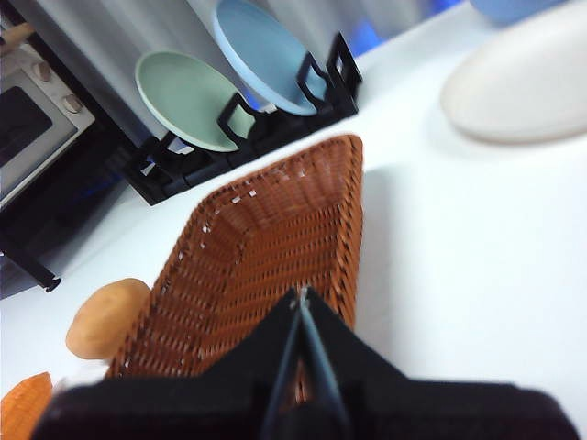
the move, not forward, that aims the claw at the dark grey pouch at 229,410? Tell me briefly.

I'd need a view that shows the dark grey pouch, and this one doesn't.

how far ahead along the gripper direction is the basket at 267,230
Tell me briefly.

30.0 centimetres.

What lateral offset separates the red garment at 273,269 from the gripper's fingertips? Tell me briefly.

This image doesn't seem to have a red garment in it.

